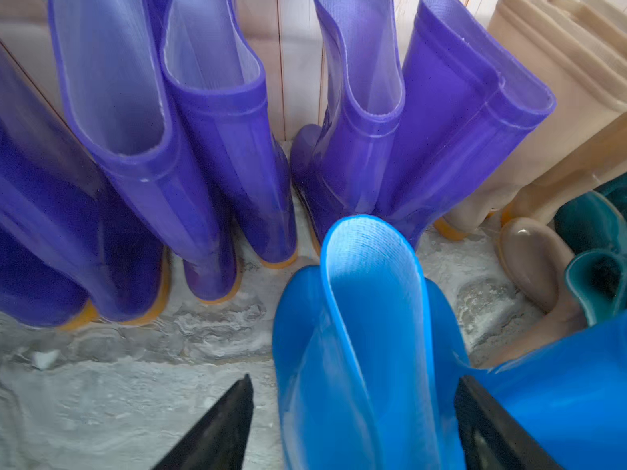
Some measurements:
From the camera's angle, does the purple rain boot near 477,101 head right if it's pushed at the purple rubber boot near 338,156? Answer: no
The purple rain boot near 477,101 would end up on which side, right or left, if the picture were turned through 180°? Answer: left
